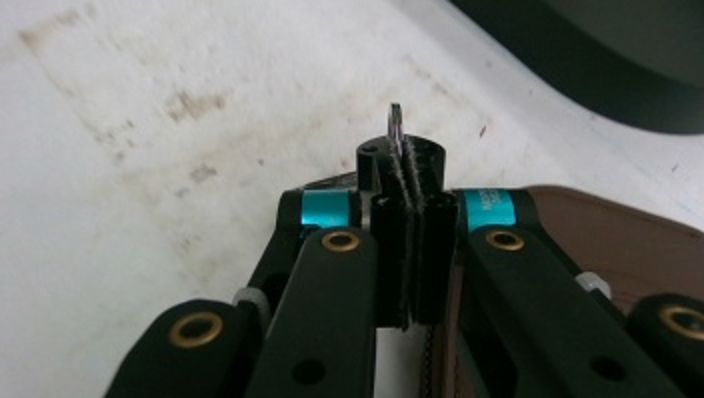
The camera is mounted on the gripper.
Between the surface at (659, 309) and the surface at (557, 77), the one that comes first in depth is the surface at (659, 309).
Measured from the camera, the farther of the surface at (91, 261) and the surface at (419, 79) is the surface at (419, 79).
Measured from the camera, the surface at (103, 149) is 16 centimeters away.
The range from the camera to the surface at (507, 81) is 19 centimeters.
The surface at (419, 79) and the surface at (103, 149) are 13 centimeters apart.
